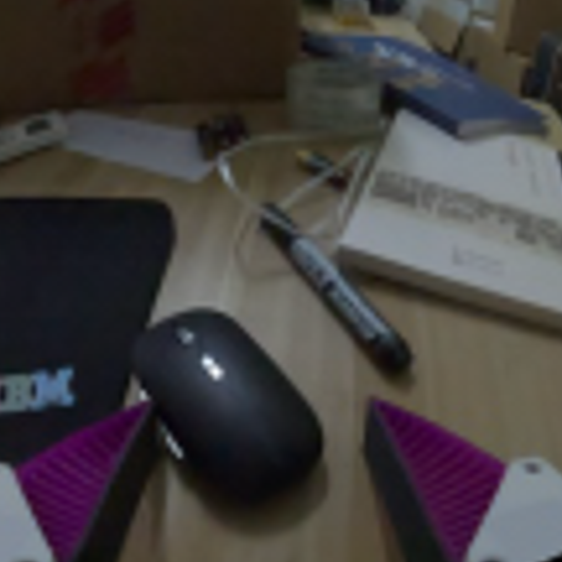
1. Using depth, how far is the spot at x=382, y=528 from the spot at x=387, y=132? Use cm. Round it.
35 centimetres
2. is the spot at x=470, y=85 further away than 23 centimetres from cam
Yes
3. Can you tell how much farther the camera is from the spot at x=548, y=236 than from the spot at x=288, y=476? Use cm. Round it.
12 centimetres
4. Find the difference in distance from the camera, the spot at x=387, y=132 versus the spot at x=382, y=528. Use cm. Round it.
24 centimetres
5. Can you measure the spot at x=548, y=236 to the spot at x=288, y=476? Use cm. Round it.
25 centimetres
